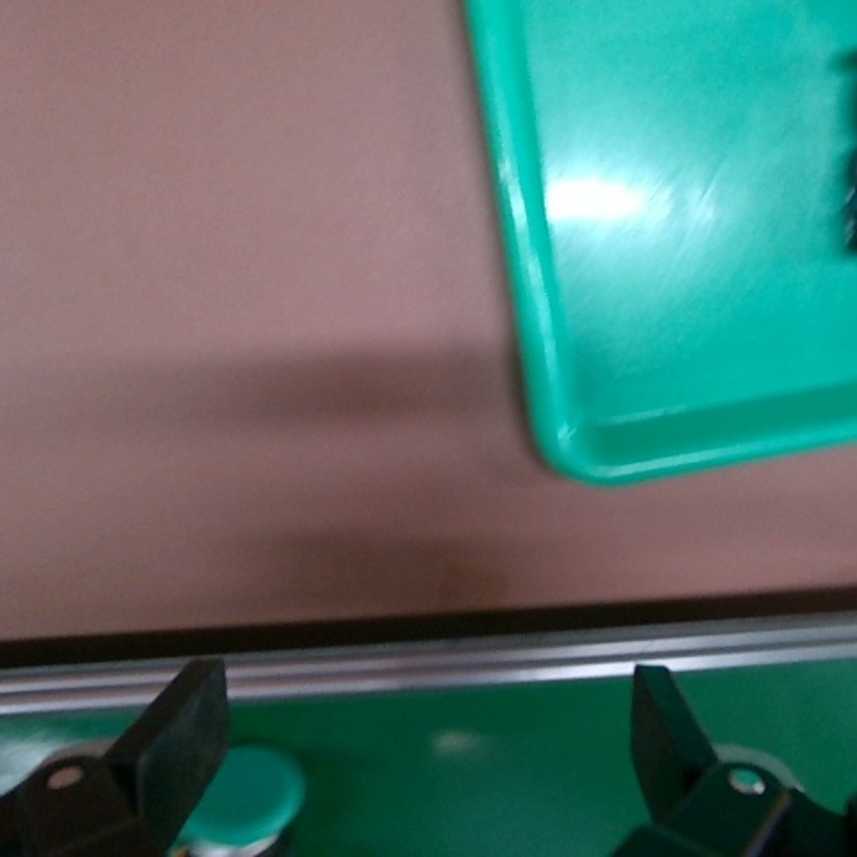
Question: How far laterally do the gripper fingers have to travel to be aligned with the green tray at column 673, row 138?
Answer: Right 8.8 centimetres.

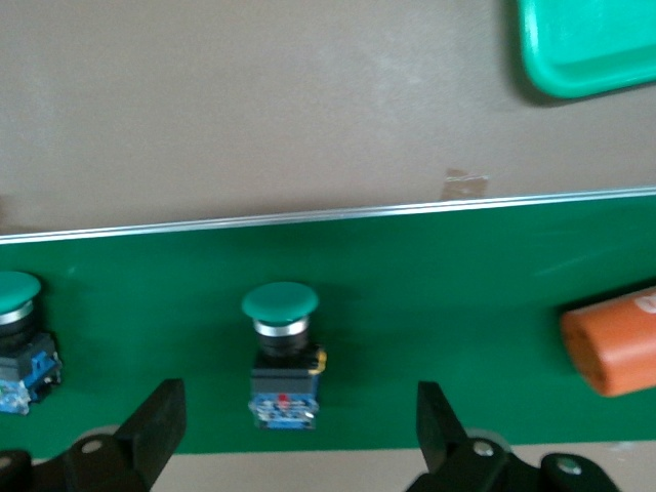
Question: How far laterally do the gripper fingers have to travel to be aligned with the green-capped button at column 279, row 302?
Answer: Left 1.6 centimetres.

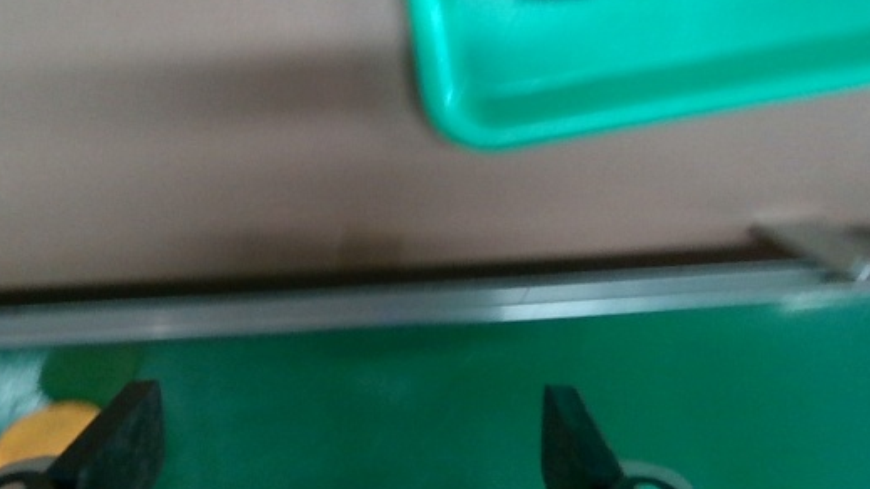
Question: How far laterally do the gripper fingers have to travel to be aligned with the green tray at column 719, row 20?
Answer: Right 15.5 centimetres.

